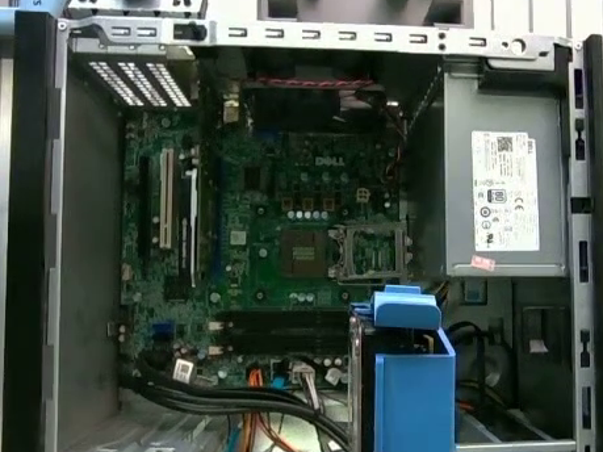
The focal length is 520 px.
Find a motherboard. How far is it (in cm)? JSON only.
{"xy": [258, 230], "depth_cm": 46.0}
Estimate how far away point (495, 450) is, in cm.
31.6
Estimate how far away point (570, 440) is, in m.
0.324
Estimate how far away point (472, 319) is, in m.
0.481
